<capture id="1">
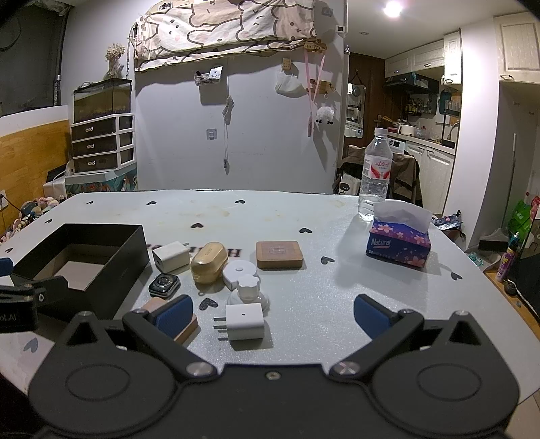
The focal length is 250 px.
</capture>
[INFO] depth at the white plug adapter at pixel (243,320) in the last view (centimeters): 26.2
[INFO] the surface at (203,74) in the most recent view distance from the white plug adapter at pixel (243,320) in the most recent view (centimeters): 122.6
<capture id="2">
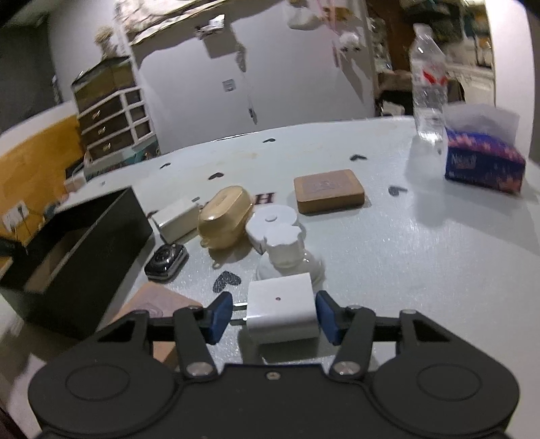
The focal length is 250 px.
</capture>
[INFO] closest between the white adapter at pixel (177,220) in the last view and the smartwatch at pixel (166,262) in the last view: smartwatch
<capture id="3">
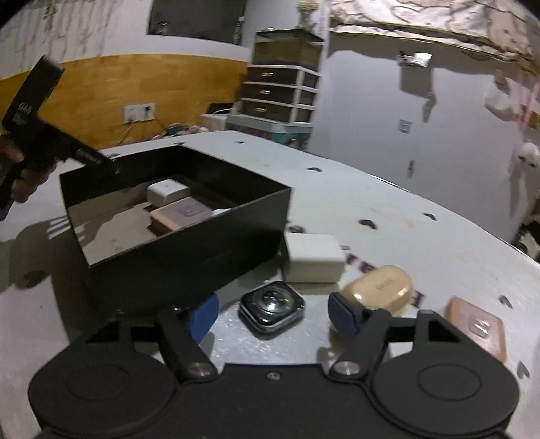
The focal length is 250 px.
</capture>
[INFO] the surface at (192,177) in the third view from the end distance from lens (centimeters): 130.7
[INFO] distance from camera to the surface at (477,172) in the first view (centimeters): 128.8
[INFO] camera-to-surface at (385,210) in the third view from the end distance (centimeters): 43.2
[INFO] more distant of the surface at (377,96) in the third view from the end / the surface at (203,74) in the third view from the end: surface at (377,96) in the third view from the end
